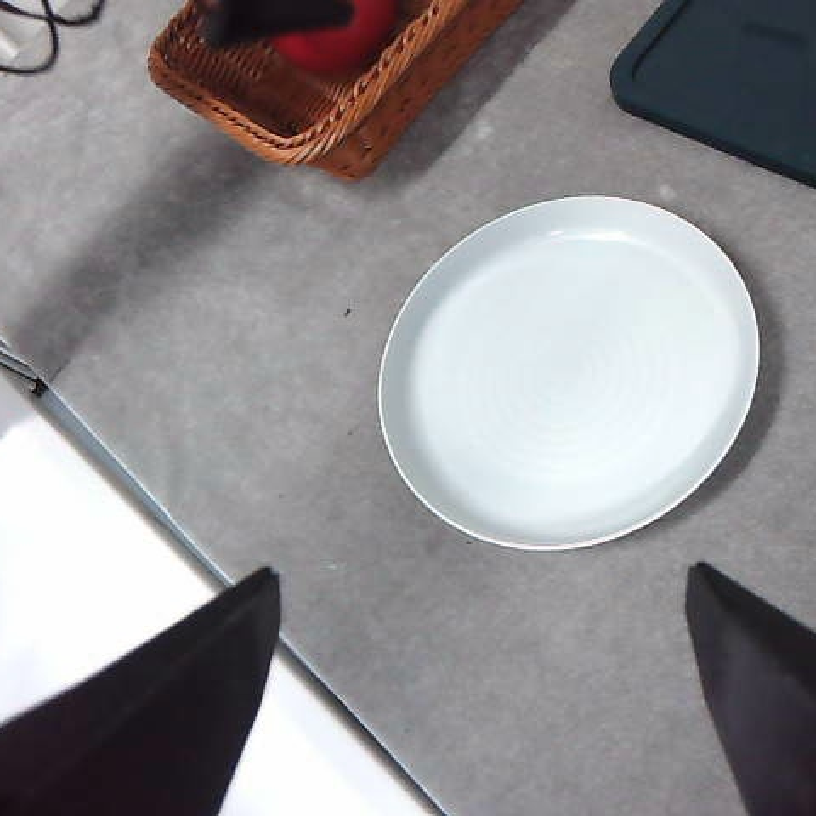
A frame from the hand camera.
how much further forward from the jaw tips to the white plate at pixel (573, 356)
Options: 26.1 centimeters | 15.9 centimeters
Answer:
26.1 centimeters
how much further forward from the jaw tips to the brown wicker basket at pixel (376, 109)
Options: 55.8 centimeters | 37.2 centimeters
Answer:
37.2 centimeters
how much further forward from the jaw tips to the red tomato
Options: 42.6 centimeters | 24.9 centimeters | 14.5 centimeters
Answer:
42.6 centimeters
Horizontally speaking, is the red tomato right of the tool tip?
Options: Yes | No
Answer:
No
To get the red tomato straight ahead of the gripper, up or down in its camera view?
Options: up | down
Answer:
up
What horizontal-and-vertical displacement aligns the gripper with the brown wicker basket?
Options: 6.1 centimeters right / 7.1 centimeters down | 6.1 centimeters left / 7.1 centimeters up | 6.1 centimeters left / 7.1 centimeters down | 6.1 centimeters right / 7.1 centimeters up
Answer:
6.1 centimeters left / 7.1 centimeters up
Lateral shift needed to align the end effector with the white plate?
Options: 4.5 centimeters left | 4.5 centimeters right
Answer:
4.5 centimeters right
